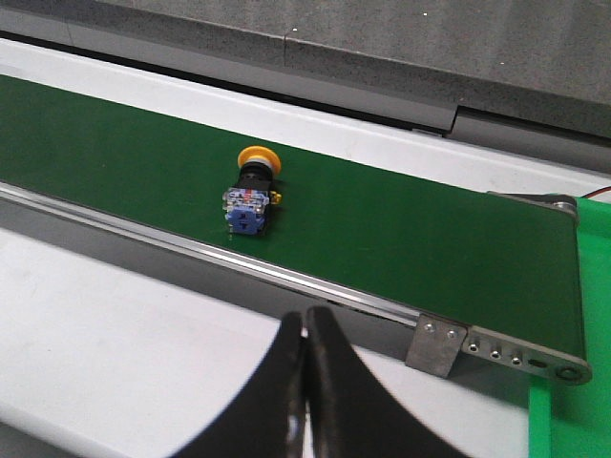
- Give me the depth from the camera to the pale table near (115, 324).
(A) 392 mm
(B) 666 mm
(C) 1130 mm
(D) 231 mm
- A
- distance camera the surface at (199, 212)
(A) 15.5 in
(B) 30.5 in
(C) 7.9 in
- A
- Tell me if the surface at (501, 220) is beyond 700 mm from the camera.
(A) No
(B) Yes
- A
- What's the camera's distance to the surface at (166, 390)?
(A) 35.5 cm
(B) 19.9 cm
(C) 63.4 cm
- A
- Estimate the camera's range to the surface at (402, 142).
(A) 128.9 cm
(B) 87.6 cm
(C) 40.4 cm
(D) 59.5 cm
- D
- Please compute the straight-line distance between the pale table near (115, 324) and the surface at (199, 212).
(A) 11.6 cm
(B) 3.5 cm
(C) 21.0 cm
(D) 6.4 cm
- A
